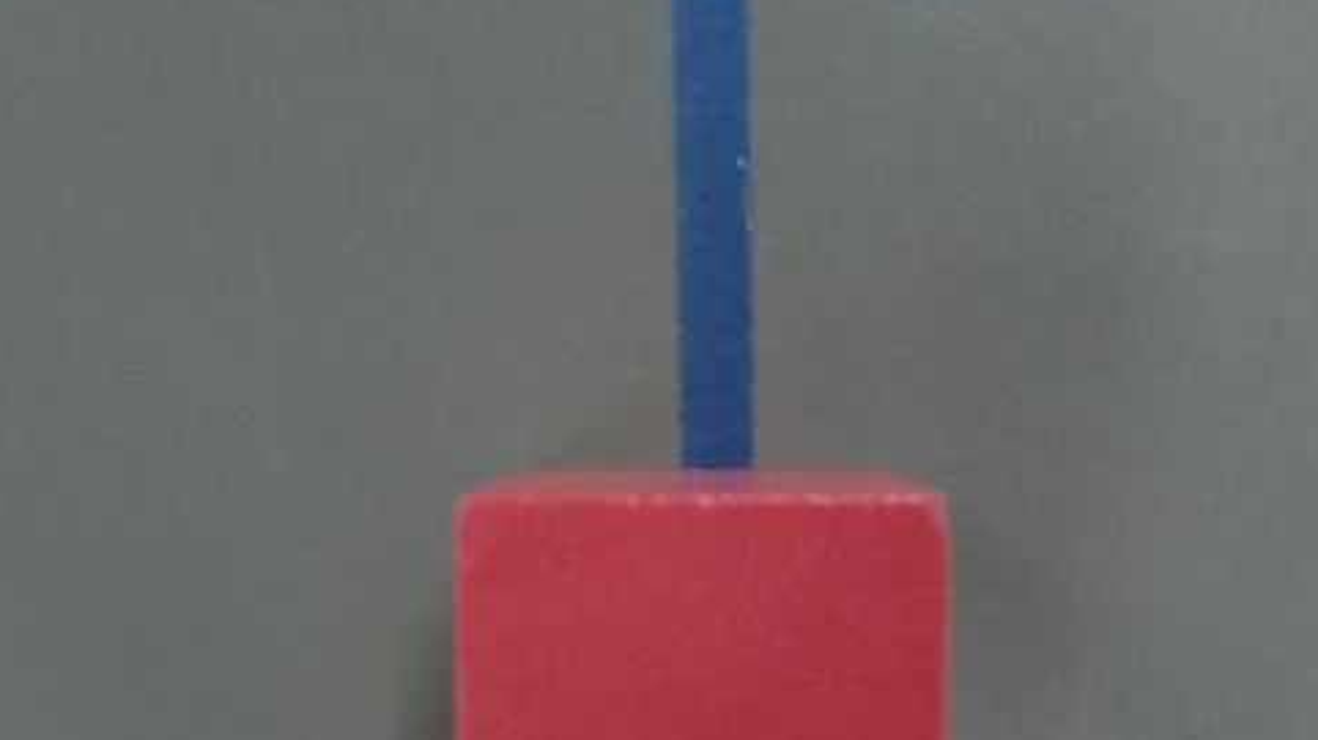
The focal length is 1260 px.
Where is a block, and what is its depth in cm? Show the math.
Location: (702, 667)
Opposite edges: (458, 727), (943, 735)
Apparent size = sqrt((943 - 458)^2 + (735 - 727)^2) = 485 px
Real size ≈ 4.8 cm
Depth = focal length * real size / apparent size = 1260 * 4.8 / 485 = 12.5 cm
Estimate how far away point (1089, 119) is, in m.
0.165
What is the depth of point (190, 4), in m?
0.170
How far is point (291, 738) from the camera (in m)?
0.180
